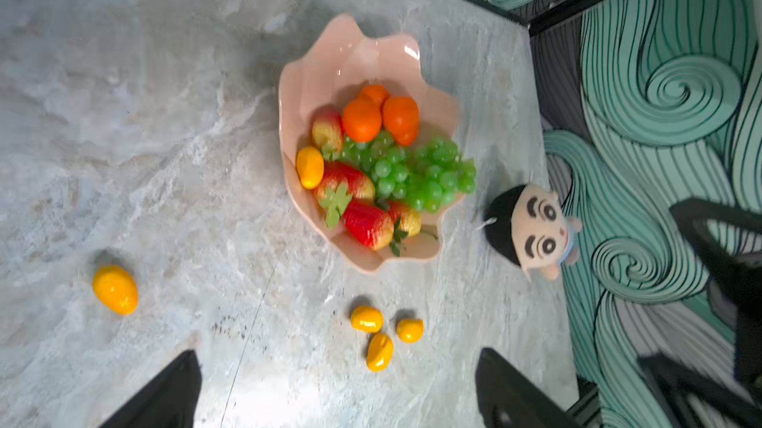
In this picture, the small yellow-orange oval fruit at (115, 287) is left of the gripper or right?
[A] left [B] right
[A] left
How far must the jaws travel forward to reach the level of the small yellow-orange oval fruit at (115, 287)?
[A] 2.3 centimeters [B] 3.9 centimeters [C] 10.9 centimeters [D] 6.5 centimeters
[C] 10.9 centimeters
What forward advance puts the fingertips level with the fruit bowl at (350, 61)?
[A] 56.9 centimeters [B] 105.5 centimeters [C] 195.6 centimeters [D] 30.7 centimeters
[D] 30.7 centimeters
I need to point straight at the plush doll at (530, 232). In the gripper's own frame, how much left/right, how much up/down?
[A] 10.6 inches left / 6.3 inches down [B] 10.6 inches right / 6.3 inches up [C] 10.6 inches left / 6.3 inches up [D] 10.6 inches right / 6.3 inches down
[D] 10.6 inches right / 6.3 inches down
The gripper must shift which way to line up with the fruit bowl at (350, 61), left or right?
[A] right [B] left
[A] right
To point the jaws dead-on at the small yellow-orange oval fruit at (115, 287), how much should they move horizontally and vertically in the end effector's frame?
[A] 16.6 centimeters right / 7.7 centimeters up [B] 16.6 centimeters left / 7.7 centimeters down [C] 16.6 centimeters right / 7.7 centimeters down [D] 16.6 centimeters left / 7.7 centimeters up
[B] 16.6 centimeters left / 7.7 centimeters down
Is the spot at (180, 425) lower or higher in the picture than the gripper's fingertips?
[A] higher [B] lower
[B] lower
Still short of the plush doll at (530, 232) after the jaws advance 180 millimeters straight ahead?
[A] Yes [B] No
[A] Yes
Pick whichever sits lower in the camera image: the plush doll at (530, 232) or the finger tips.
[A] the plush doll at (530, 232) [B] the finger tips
[B] the finger tips
